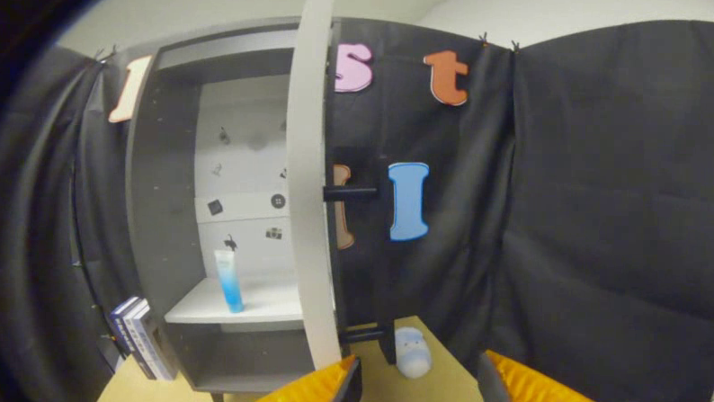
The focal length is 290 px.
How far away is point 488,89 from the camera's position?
3.208 ft

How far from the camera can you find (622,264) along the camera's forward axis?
0.534m

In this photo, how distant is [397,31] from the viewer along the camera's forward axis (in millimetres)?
991

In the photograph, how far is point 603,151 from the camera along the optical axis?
0.628 meters

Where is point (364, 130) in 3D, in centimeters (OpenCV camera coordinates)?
(1.7, -27.0, 96.6)

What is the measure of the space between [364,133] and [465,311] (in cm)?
85.9

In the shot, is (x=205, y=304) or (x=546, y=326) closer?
(x=205, y=304)

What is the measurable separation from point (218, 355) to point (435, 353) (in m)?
0.615

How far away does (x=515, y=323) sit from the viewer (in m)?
0.897

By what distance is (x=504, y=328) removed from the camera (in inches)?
37.46

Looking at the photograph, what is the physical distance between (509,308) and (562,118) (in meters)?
0.838

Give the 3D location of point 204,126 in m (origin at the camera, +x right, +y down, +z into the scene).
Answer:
(-0.437, -0.252, 0.732)

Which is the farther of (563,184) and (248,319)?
(563,184)

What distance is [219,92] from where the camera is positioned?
0.732 m

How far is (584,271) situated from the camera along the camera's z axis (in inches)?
25.84

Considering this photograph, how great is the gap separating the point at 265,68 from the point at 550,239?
3.366 feet

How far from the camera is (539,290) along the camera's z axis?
801mm

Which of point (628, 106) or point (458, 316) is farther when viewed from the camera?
point (458, 316)

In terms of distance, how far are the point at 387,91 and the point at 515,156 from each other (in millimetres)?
550

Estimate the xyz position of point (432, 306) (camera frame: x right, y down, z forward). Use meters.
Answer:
(0.280, 0.456, 1.022)

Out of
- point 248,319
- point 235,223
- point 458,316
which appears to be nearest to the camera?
point 248,319

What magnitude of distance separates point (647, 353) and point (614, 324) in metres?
0.156

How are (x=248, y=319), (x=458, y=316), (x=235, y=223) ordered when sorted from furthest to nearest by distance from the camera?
1. (x=458, y=316)
2. (x=235, y=223)
3. (x=248, y=319)
